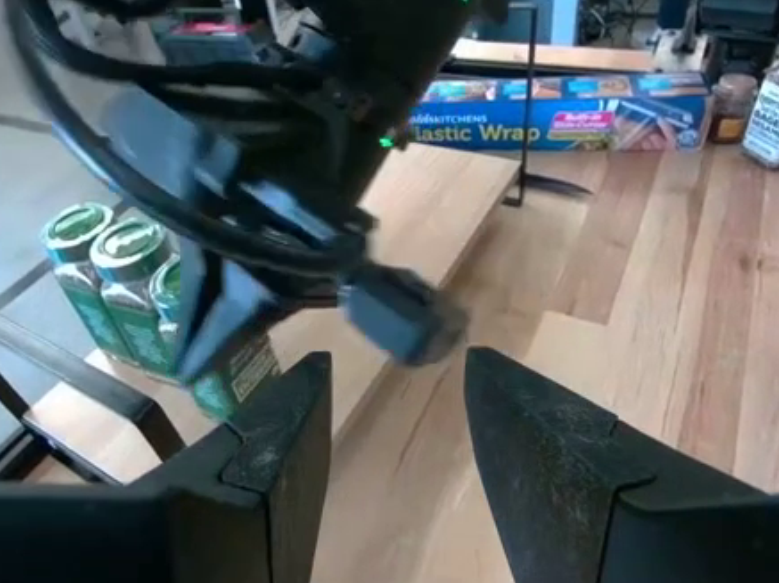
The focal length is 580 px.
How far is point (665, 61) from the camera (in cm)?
66.8
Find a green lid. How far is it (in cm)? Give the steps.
Location: (73, 229)
Edges: (55, 259), (92, 204)
Size in pixels = √((92 − 55)² + (259 − 204)²) = 66 px
Physical size ≈ 4.2 cm
Distance from the camera = focal length × physical size ÷ size in pixels = 580 × 4.2 ÷ 66 = 36.9 cm
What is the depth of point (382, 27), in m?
0.199
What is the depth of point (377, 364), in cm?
37.3
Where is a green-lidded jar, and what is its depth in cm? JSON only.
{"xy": [129, 250], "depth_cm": 31.7}
